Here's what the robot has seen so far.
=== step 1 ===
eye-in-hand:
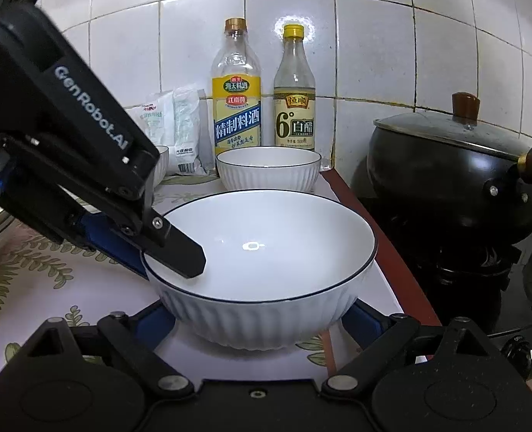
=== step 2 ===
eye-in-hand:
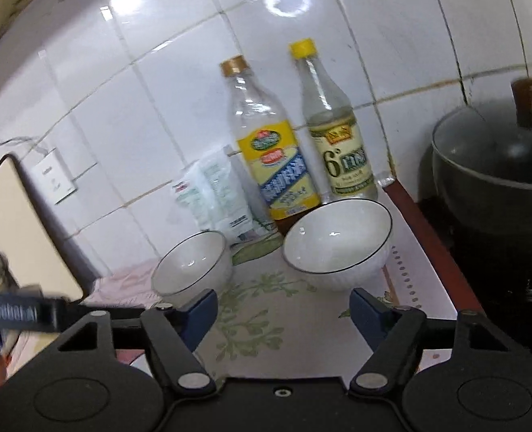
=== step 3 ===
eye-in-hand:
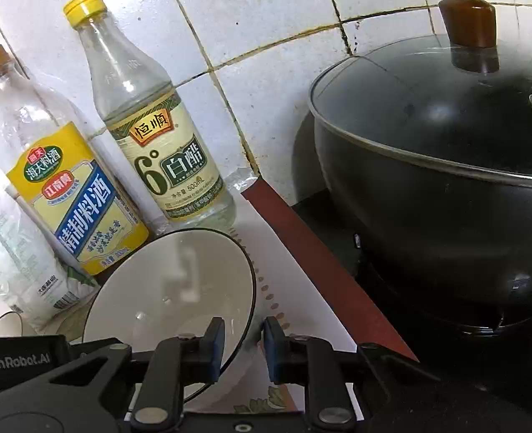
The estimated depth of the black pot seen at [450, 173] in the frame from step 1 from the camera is 0.230 meters.
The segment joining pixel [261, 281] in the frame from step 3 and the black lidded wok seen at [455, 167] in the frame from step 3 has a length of 0.163 meters.
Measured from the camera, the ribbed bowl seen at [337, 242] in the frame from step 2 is 0.348 meters away.
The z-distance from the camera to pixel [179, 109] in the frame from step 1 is 0.442 meters.
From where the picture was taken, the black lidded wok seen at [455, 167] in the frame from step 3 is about 0.107 meters away.
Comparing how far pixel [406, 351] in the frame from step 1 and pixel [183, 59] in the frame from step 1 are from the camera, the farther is pixel [183, 59] in the frame from step 1.
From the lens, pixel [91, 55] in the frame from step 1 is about 0.416 meters away.
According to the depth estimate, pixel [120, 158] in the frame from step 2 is 0.466 meters from the camera.
